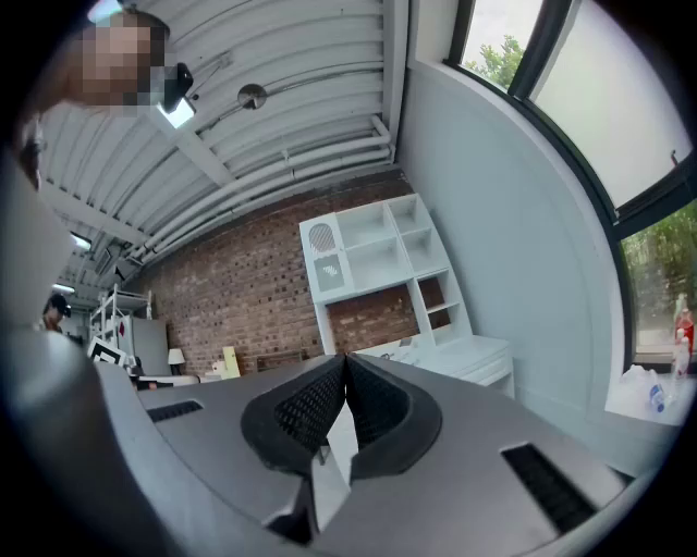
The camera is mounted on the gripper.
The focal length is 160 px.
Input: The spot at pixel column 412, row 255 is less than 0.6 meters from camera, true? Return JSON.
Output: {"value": false}
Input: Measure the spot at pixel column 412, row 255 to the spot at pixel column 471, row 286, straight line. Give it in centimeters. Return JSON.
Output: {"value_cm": 53.5}
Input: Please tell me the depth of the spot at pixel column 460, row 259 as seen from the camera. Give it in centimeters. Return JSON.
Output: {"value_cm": 108.1}
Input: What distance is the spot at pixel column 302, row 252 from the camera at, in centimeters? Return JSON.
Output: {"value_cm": 153.8}
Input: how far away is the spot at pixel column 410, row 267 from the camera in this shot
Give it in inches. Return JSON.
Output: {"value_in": 43.1}
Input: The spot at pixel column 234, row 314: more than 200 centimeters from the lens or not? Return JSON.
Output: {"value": false}
